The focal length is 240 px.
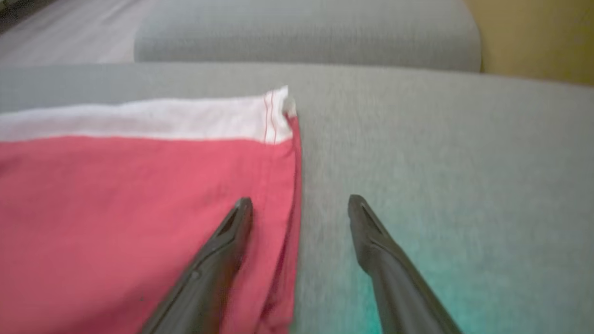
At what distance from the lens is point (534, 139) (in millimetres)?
147

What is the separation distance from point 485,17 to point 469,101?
11.70 inches

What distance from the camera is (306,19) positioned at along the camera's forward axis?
0.36 metres

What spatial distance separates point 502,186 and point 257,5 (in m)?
0.41

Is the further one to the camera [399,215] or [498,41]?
[498,41]

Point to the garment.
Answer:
[132,209]

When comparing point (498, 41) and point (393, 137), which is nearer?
point (393, 137)

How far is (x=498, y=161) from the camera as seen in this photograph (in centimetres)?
13.6

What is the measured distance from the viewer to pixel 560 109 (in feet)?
0.55

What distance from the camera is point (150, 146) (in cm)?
14.3

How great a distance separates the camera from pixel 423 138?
0.500 feet

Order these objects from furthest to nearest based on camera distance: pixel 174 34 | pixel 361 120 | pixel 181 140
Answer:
pixel 174 34 > pixel 361 120 > pixel 181 140

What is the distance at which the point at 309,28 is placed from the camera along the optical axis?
351 mm

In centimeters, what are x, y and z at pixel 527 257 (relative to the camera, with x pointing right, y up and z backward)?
(10.3, -4.0, -9.9)

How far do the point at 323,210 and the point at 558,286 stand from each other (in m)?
0.10

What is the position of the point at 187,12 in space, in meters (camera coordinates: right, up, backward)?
(-0.183, 0.259, -0.412)

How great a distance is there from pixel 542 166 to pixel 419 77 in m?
0.11

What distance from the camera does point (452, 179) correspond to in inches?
5.09
